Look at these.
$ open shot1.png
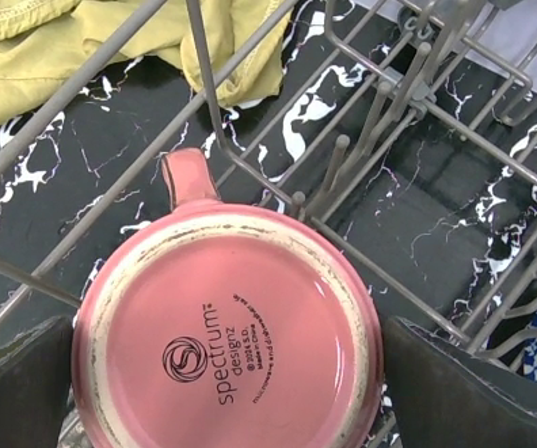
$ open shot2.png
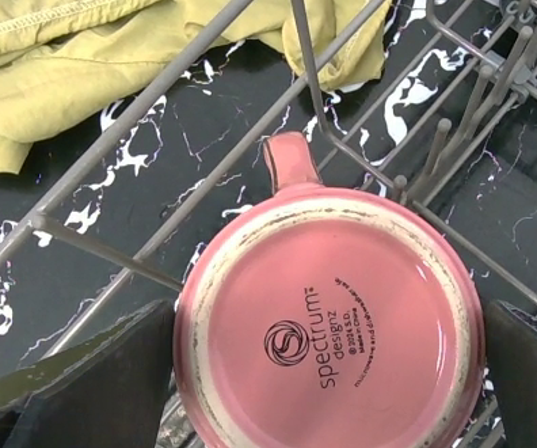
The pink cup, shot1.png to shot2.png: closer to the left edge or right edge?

right edge

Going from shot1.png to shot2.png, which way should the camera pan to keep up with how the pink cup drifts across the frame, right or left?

right

